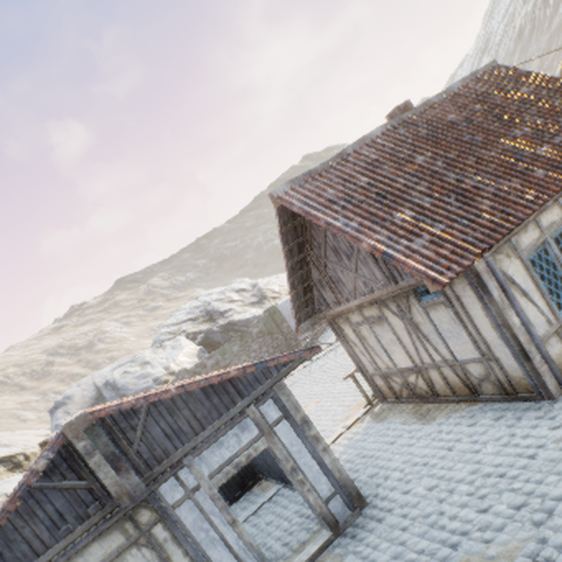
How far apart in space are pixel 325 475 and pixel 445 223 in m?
5.14

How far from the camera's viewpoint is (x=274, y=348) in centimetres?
3034

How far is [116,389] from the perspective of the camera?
30.0 metres

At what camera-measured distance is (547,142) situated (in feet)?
36.9

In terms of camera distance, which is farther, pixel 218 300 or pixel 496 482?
pixel 218 300

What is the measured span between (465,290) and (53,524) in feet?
25.7

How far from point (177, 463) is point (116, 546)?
5.03ft

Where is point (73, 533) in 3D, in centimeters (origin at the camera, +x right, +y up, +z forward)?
(-315, -386, 775)

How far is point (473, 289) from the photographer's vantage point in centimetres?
926

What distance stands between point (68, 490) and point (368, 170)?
8.30 m

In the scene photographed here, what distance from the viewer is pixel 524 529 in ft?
21.5

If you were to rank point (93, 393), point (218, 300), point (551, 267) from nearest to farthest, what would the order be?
point (551, 267)
point (93, 393)
point (218, 300)

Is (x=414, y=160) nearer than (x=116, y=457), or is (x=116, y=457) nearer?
(x=116, y=457)

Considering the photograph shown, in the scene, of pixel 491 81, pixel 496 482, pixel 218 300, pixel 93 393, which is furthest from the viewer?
pixel 218 300

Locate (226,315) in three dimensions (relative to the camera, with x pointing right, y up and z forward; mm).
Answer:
(-3796, -2668, 37633)

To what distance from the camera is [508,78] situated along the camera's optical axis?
1371cm

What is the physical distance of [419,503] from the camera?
8635 mm

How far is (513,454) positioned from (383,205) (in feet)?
16.9

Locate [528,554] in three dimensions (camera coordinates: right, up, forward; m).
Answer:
(3.11, -3.44, 6.12)

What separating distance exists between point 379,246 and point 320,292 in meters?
3.90

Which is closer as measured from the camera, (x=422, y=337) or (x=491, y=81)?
(x=422, y=337)

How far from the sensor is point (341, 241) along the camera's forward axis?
11.3 meters

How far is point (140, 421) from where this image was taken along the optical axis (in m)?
8.45
